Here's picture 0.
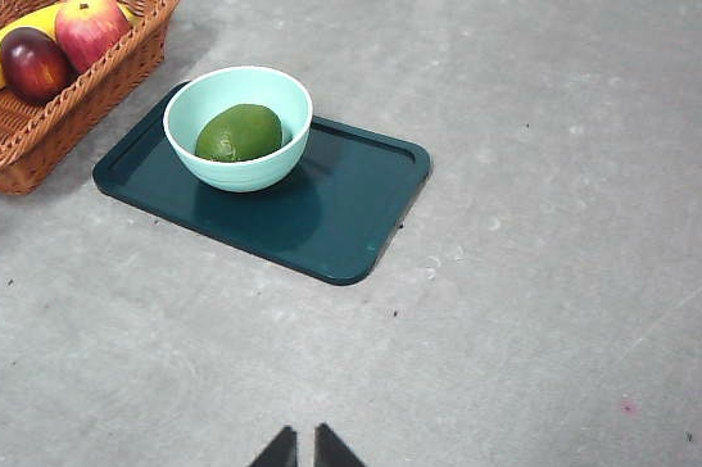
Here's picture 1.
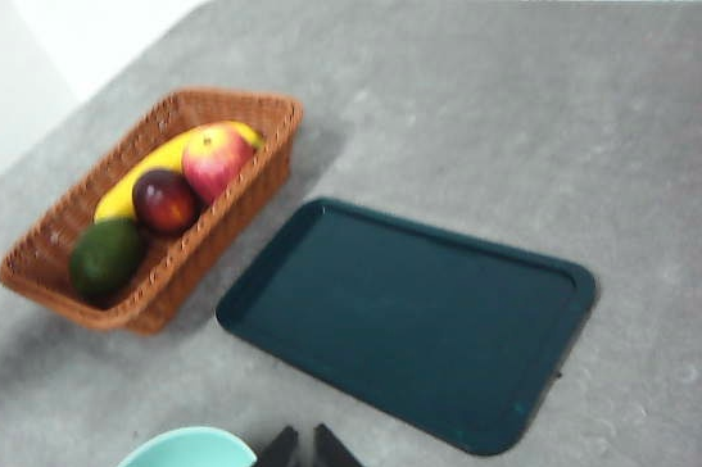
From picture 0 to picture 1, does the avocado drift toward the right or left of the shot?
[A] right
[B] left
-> B
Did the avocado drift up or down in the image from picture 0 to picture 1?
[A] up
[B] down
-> B
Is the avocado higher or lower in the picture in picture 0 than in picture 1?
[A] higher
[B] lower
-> A
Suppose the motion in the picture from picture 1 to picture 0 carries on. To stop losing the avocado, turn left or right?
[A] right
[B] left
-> A
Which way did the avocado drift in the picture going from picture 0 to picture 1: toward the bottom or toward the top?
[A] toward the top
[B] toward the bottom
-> B
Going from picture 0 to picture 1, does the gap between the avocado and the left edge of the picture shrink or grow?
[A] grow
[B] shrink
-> B
